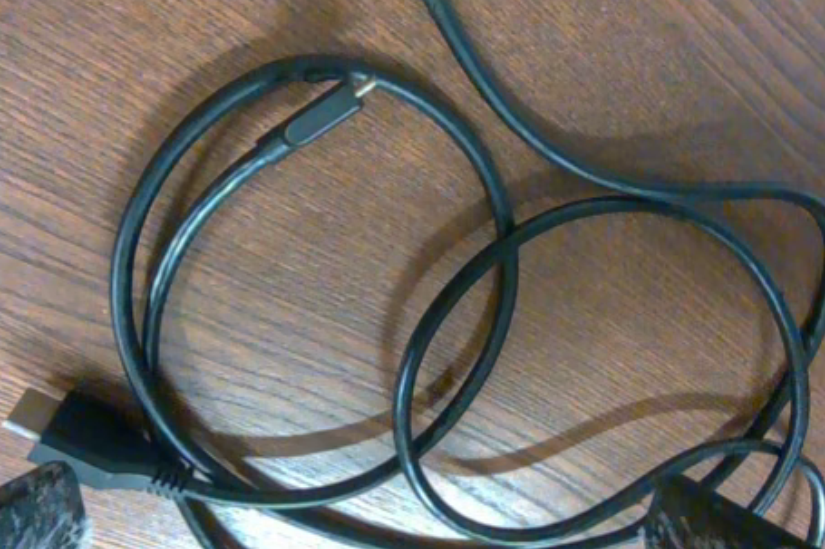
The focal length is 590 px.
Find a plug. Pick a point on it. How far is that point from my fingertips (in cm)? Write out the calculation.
Where the fingertips would meet: at (371, 501), depth ~ 9.5 cm
Plug: at (82, 433), depth ~ 15.8 cm
Ahead = object depth - fingertip depth = 15.8 - 9.5 = 6.3 cm
Right of the fingertips ~ -7.9 cm
Down from the fingertips ~ 0.4 cm
Total distance = sqrt(ahead**2 + right**2 + down**2) = sqrt(6.3**2 + (-7.9)**2 + 0.4**2) = 10.1 cm
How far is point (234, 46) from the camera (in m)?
0.15
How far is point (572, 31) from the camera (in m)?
0.17
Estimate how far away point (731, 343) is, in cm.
21.9
